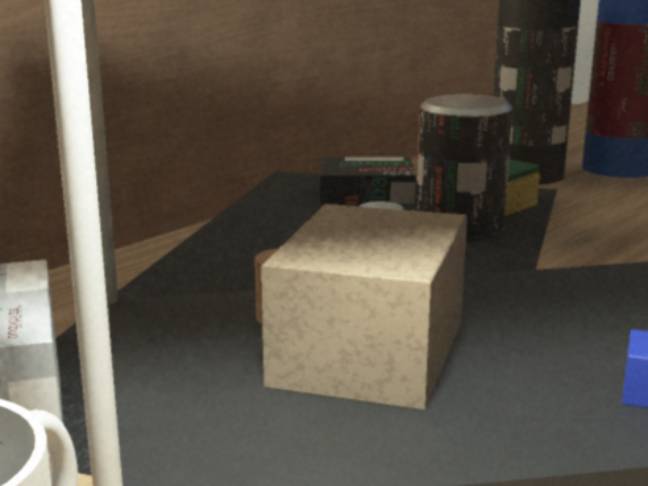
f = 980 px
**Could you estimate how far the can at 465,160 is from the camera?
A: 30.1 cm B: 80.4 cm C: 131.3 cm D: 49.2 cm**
B

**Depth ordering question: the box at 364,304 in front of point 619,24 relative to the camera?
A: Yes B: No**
A

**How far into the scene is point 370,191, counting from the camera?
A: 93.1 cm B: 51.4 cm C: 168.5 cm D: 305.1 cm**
A

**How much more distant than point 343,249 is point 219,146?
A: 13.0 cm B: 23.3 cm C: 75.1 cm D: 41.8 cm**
C

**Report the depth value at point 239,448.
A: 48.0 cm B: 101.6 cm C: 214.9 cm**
A

